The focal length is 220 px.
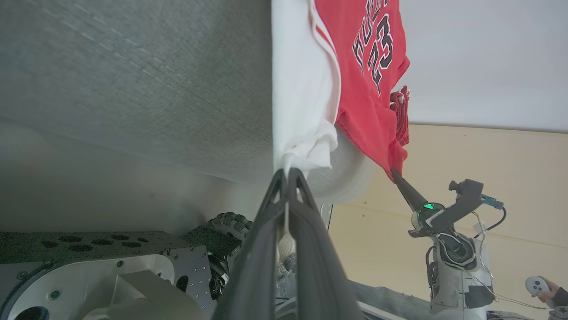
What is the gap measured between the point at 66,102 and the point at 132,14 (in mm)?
51

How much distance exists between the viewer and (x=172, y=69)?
0.327 ft

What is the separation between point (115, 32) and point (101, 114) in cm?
4.3

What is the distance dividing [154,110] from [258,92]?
6.0cm

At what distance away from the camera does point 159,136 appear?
127 mm

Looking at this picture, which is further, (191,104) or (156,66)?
(191,104)

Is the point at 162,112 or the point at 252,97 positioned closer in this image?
the point at 162,112

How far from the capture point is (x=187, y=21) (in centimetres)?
9.2

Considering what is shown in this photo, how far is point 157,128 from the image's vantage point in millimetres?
121

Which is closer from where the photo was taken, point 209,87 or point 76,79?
point 76,79

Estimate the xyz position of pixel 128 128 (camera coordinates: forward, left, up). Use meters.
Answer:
(0.115, 0.086, 0.023)

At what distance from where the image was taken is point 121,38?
0.265ft

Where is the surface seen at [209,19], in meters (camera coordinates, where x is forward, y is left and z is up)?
(0.095, 0.034, 0.069)

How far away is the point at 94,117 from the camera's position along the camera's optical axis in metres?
0.102

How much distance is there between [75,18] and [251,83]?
0.263 ft

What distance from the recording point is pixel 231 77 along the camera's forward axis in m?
0.119

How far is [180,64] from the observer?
0.100 m
